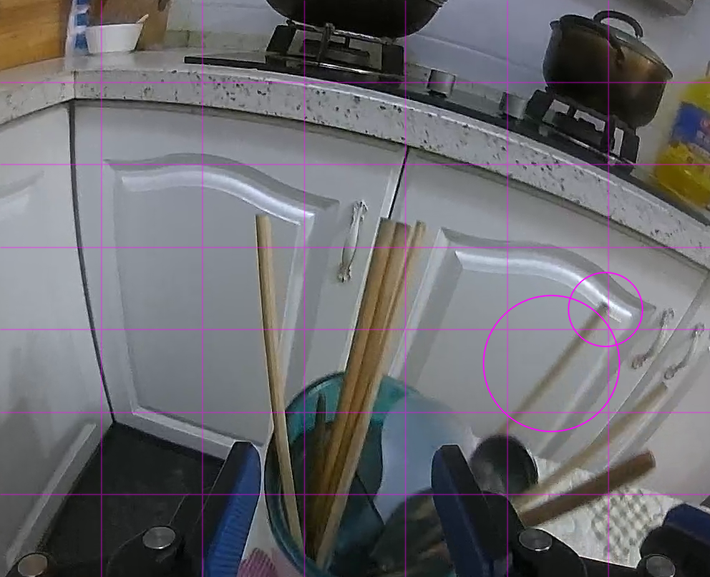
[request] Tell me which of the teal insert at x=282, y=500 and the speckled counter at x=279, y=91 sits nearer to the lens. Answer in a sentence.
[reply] The teal insert is closest.
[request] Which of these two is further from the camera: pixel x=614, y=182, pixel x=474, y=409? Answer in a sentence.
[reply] Pixel x=474, y=409 is more distant.
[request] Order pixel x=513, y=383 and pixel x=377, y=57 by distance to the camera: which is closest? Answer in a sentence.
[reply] Pixel x=513, y=383 is closer.
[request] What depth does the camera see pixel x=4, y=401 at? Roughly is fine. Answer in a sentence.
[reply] The depth is 46 cm.
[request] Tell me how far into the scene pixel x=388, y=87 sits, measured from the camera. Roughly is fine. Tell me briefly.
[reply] About 53 cm.
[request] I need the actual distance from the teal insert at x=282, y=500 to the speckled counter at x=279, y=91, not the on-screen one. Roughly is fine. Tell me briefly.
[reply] Just about 39 cm.
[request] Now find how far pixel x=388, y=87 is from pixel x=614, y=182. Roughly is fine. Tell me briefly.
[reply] 30 cm
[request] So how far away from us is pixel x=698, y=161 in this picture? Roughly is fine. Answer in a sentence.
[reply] I'd estimate 73 cm.
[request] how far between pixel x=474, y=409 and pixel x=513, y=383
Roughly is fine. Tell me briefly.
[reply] 8 cm
